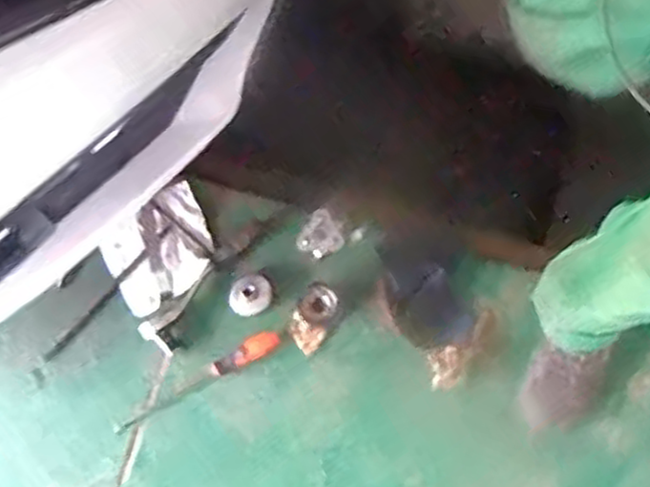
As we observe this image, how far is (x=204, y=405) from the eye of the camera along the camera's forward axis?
117.8 cm

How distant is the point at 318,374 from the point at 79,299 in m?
0.393

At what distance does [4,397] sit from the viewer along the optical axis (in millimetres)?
1188

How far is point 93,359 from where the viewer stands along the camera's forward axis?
1210 millimetres

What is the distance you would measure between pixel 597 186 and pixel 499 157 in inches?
6.65

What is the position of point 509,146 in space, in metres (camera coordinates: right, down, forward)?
(0.311, -0.163, 1.190)

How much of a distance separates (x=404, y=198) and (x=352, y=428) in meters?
0.371

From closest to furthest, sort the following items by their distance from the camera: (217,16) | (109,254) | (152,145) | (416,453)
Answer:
1. (217,16)
2. (152,145)
3. (416,453)
4. (109,254)

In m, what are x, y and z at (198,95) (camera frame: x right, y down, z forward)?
(-0.175, -0.208, 1.034)

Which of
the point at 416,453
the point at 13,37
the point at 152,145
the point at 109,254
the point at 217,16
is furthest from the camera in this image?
the point at 109,254

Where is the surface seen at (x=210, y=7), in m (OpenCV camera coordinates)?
(-0.132, -0.275, 0.849)

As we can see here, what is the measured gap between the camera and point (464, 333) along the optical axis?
3.714 ft

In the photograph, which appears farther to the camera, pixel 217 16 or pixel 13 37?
pixel 217 16

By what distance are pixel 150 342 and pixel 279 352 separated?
0.206 meters

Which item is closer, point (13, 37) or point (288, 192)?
point (13, 37)

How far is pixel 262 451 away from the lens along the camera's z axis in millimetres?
1144

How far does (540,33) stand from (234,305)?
25.99 inches

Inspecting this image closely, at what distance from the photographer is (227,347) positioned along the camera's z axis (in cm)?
117.3

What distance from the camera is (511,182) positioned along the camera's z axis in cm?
119.0

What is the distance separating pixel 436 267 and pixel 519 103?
31.3cm

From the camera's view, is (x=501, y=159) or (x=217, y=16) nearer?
(x=217, y=16)

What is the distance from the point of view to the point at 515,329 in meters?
1.166

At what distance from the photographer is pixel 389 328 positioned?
1.178m
